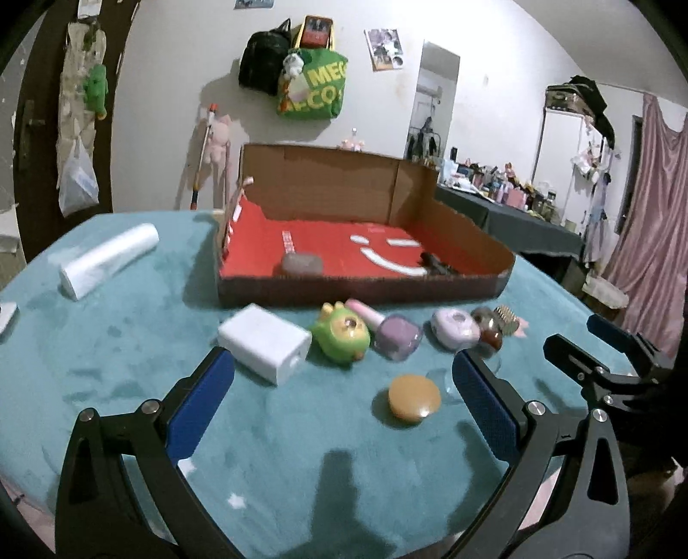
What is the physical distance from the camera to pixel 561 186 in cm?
147.7

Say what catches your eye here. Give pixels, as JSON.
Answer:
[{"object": "teal table", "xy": [108, 344]}]

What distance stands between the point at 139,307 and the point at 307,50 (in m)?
1.288

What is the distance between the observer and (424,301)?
0.966 ft

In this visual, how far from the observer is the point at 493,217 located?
3.229 feet

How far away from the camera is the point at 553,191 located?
1.278 metres

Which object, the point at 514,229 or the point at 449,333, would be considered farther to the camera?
the point at 514,229

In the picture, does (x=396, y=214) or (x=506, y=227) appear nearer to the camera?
(x=396, y=214)

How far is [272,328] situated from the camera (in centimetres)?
18.6

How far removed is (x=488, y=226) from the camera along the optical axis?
1.000 meters

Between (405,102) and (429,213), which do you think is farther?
(405,102)

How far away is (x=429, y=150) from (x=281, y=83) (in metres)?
0.969

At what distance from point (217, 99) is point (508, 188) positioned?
5.926 feet

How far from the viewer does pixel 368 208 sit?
0.490 m

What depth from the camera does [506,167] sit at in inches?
63.99

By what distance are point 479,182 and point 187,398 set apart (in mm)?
1770

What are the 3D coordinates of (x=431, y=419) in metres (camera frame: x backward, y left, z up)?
(-0.158, -0.062, -0.101)

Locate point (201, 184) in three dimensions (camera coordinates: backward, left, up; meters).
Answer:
(-1.210, 0.739, 0.474)
